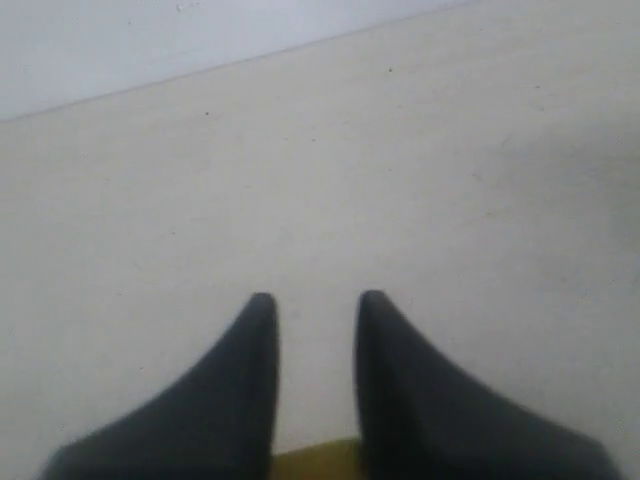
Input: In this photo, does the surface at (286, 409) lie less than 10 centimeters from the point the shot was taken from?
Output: No.
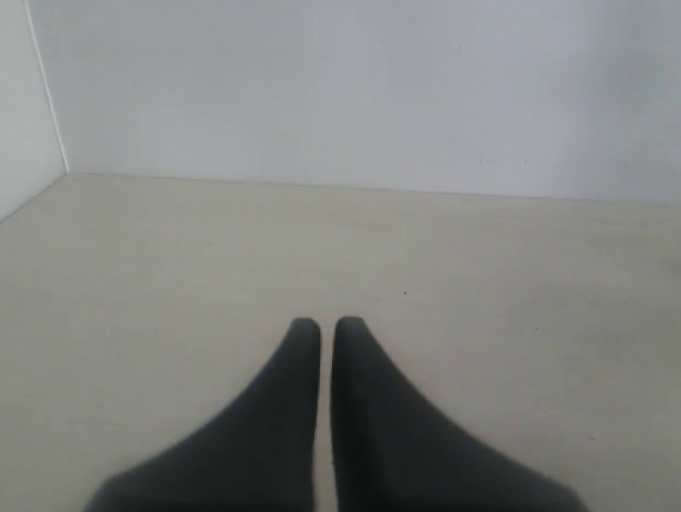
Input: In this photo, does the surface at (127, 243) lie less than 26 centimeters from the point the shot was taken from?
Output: No.
